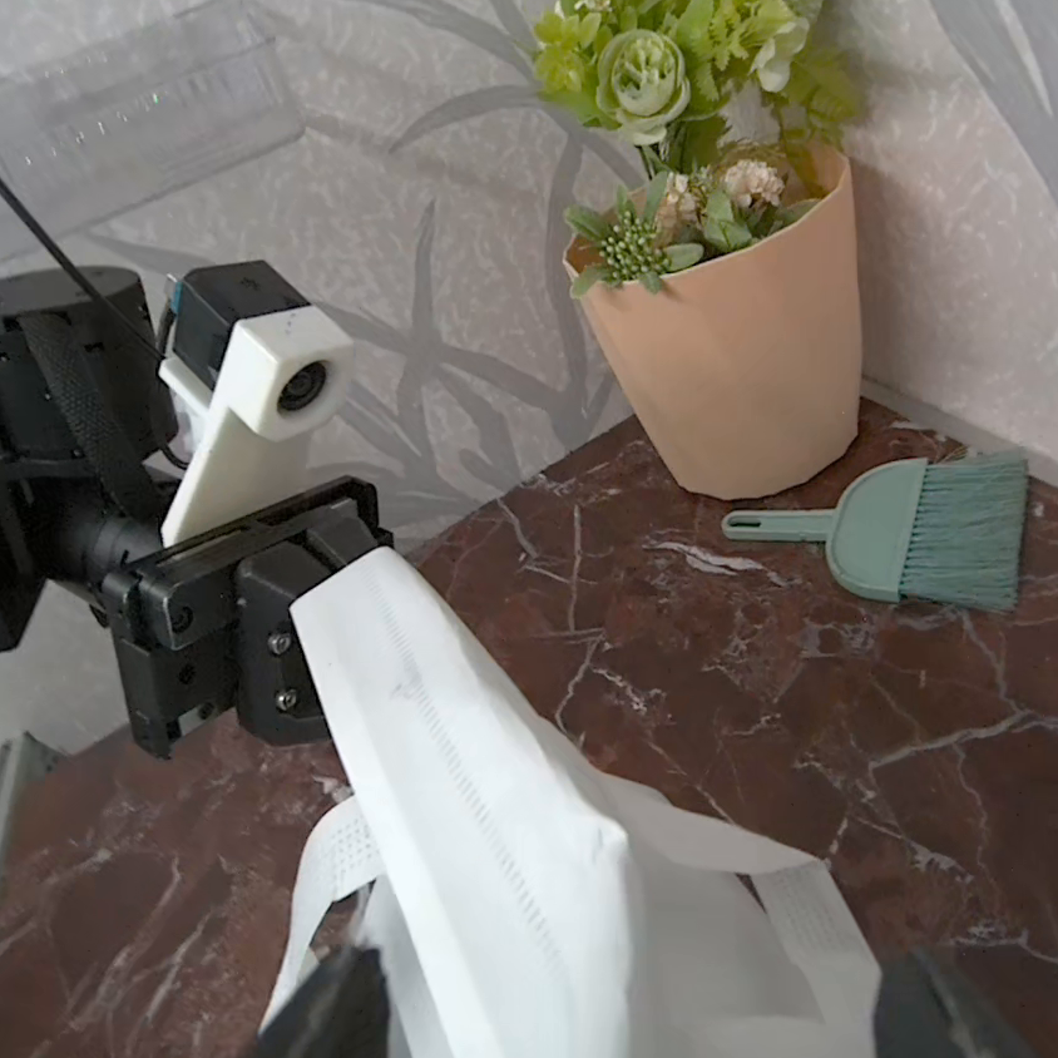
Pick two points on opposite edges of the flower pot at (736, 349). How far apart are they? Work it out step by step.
Physical size ≈ 16.8 cm
Edge pixels: (640, 420), (857, 284)
Apparent size = √((857 - 640)² + (420 - 284)²) = 256 px
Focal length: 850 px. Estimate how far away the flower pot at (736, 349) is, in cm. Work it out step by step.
Depth = focal length · physical size / apparent size = 850 · 16.8 / 256 = 55.8 cm
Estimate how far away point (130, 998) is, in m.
0.467
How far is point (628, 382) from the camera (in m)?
0.597
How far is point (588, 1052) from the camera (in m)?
0.141
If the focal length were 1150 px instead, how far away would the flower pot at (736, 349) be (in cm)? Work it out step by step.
Depth = focal length · physical size / apparent size = 1150 · 16.8 / 256 = 75.5 cm
